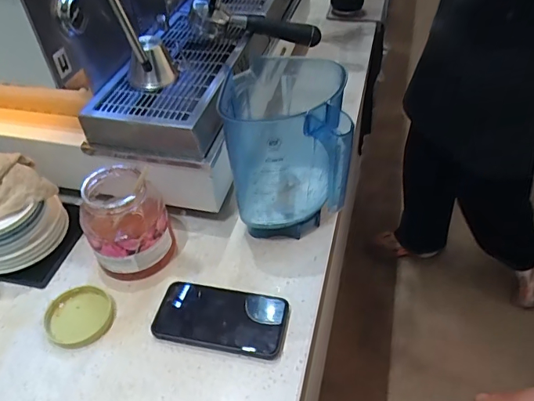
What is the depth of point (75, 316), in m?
0.561
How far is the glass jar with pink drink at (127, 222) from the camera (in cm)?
60.1
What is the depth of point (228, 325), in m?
0.552
